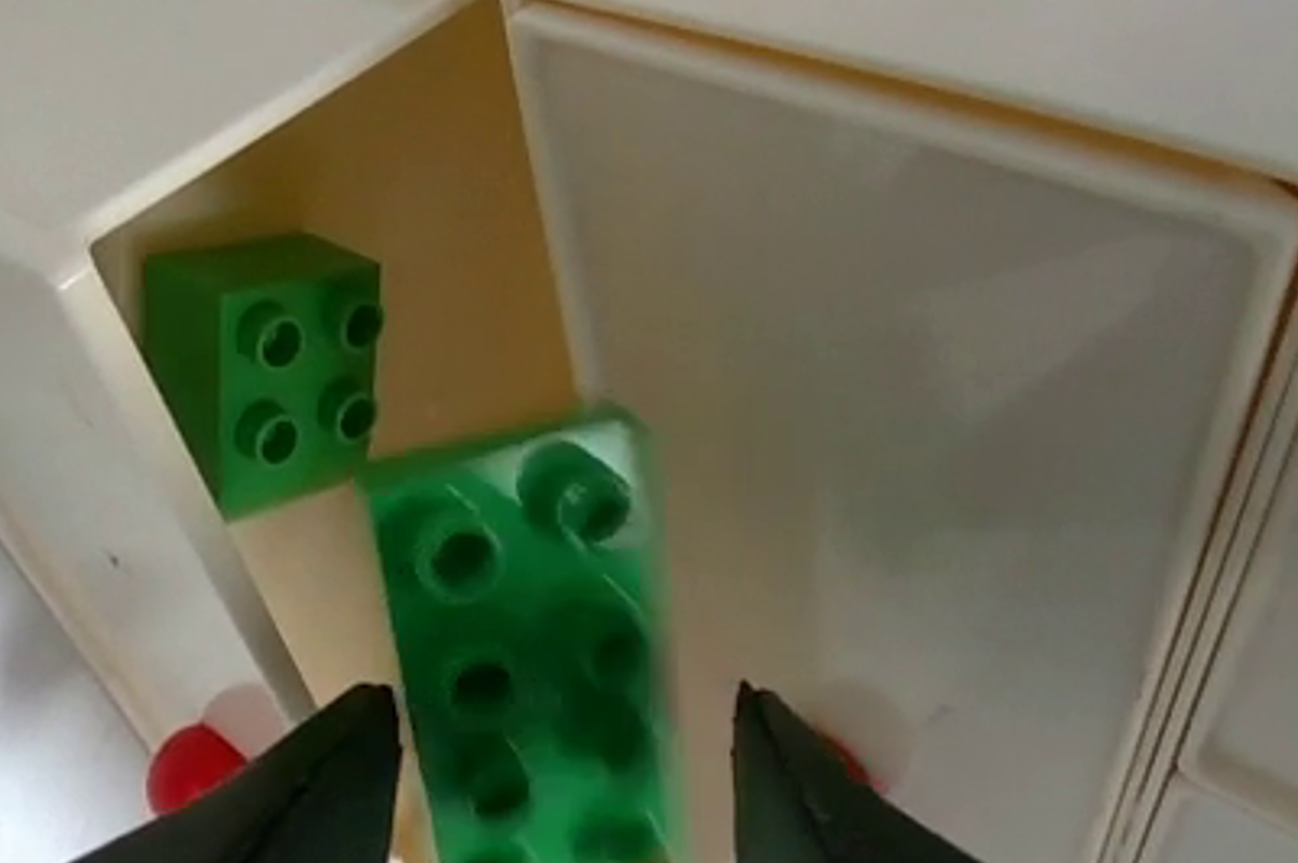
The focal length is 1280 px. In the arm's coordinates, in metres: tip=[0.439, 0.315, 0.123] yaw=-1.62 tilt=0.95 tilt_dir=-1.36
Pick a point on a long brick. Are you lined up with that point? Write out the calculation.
Long brick: at (527, 666)
Spot straight below the gripper: (560, 708)
Gap right in the picture ≈ -0.006 m
Gap up in the picture ≈ 0.012 m
Picture right, in the arm's axes = (cos(yaw), sin(yaw)) = (cos(-1.62), sin(-1.62)) = (-0.049, -0.999)
Picture up, in the arm's axes = (-sin(yaw), cos(yaw)) = (0.999, -0.049)
Move = gap right × picture right + gap up × picture up = -0.006 × (-0.049, -0.999) + 0.012 × (0.999, -0.049) = (0.012, 0.005) m
Target = tip + move = (0.439, 0.315) + (0.012, 0.005) = (0.451, 0.320) m
Length of the move = √(0.012² + 0.005²) = 0.013 m
Lined up (within 0.02 m)? 0.013 < 0.02, so yes
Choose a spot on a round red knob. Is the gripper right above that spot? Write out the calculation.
Round red knob: at (193, 760)
Spot straight below the gripper: (560, 708)
Gap right in the picture ≈ -0.013 m
Gap up in the picture ≈ -0.039 m
Picture right, in the arm's axes = (cos(yaw), sin(yaw)) = (cos(-1.62), sin(-1.62)) = (-0.049, -0.999)
Picture up, in the arm's axes = (-sin(yaw), cos(yaw)) = (0.999, -0.049)
Move = gap right × picture right + gap up × picture up = -0.013 × (-0.049, -0.999) + (-0.039) × (0.999, -0.049) = (-0.038, 0.015) m
Target = tip + move = (0.439, 0.315) + (-0.038, 0.015) = (0.401, 0.330) m
Length of the move = √((-0.038)² + 0.015²) = 0.041 m
Lined up (within 0.02 m)? 0.041 ≥ 0.02, so no
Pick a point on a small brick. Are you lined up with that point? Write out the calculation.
Small brick: at (270, 364)
Spot straight below the gripper: (560, 708)
Gap right in the picture ≈ 0.024 m, ignoring height (the point only appears left of the landing spot because of the viewpoint)
Gap up in the picture ≈ 0.009 m
Picture right, in the arm's axes = (cos(yaw), sin(yaw)) = (cos(-1.62), sin(-1.62)) = (-0.049, -0.999)
Picture up, in the arm's axes = (-sin(yaw), cos(yaw)) = (0.999, -0.049)
Move = gap right × picture right + gap up × picture up = 0.024 × (-0.049, -0.999) + 0.009 × (0.999, -0.049) = (0.008, -0.024) m
Target = tip + move = (0.439, 0.315) + (0.008, -0.024) = (0.447, 0.291) m
Length of the move = √(0.008² + (-0.024)²) = 0.025 m
Lined up (within 0.02 m)? 0.025 ≥ 0.02, so no
